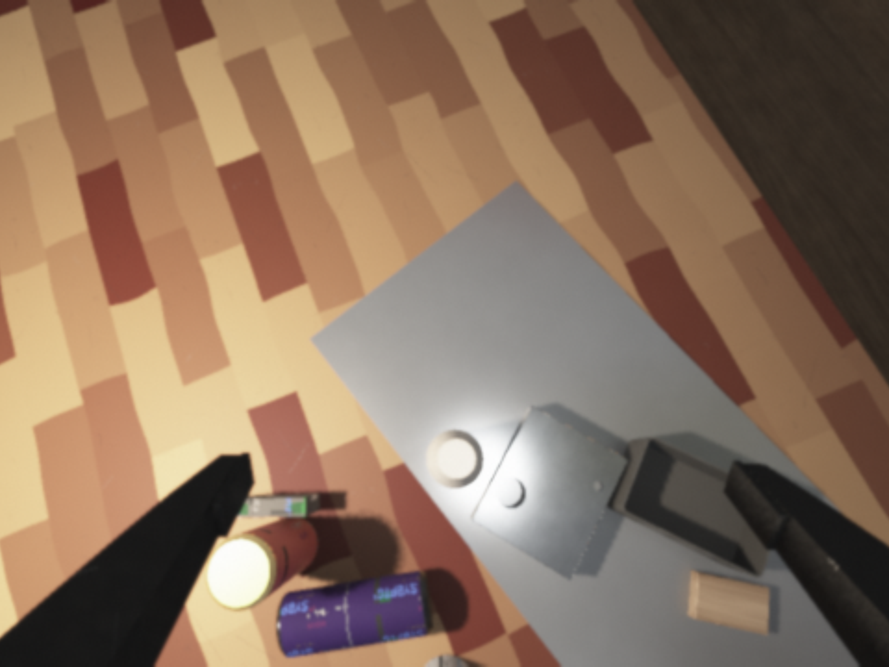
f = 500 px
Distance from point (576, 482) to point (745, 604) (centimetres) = 18.5
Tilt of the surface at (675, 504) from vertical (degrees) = 90
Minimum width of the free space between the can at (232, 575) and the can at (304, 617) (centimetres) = 1.2
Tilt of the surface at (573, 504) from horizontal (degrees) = 0
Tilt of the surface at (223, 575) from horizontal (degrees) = 0
